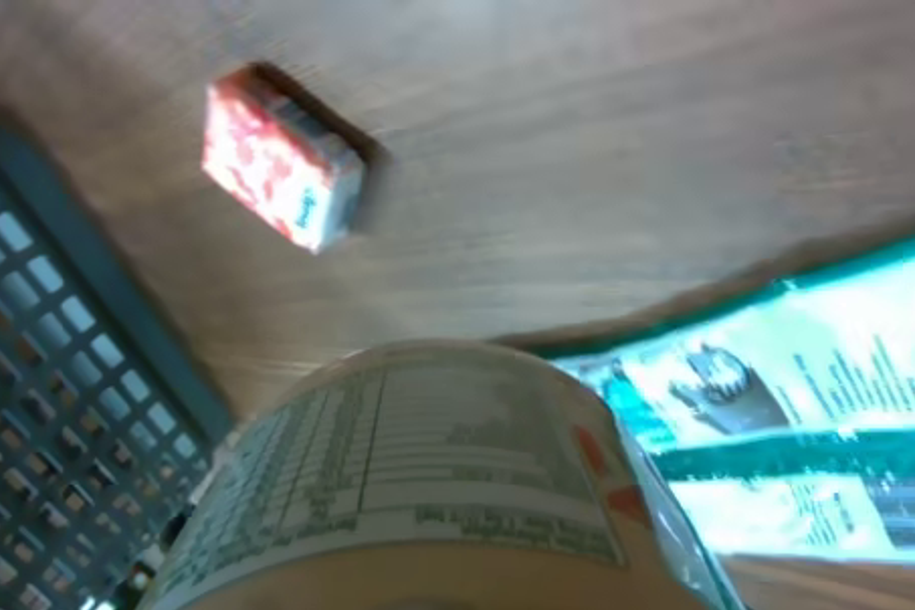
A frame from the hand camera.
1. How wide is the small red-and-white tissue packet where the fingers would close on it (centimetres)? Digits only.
7.9
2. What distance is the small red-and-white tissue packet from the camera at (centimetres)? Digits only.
28.8
